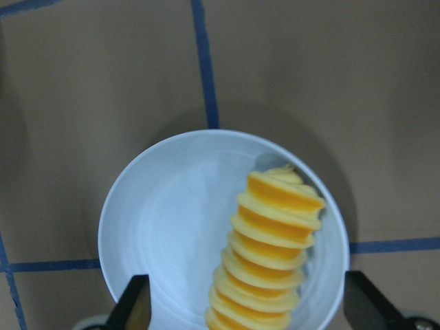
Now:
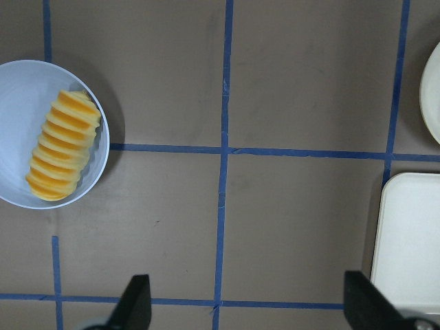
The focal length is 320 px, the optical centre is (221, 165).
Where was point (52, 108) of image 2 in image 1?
[241, 208]
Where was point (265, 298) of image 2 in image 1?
out of view
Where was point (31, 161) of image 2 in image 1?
[217, 300]
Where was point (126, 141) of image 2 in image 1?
[362, 240]
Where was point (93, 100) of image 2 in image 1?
[307, 179]
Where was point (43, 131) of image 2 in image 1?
[233, 250]
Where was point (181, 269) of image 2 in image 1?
out of view
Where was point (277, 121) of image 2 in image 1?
out of view
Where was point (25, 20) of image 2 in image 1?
[169, 65]
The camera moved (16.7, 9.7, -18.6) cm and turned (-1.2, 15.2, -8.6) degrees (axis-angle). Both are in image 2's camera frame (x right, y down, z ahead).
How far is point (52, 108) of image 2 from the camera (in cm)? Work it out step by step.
In image 1: (241, 208)
Lens distortion: small
Without the rotation = (241, 208) rotated by (1.2, -15.2, 8.6) degrees = (149, 198)
Parallax in x = 149 - 52 = 97 px
Pixels from centre = 149 - 221 = -72 px
Depth = (focal length * move right - pixels from centre * move ahead) / parallax = (320 * 16.7 - (-72) * (-18.6)) / 97 = (5344 - 1339.2) / 97 = 4004.8 / 97 = 41.3 cm
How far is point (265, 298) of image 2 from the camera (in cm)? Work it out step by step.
In image 1: out of view, so can't triangulate
Depth by eye: about 49.7 cm
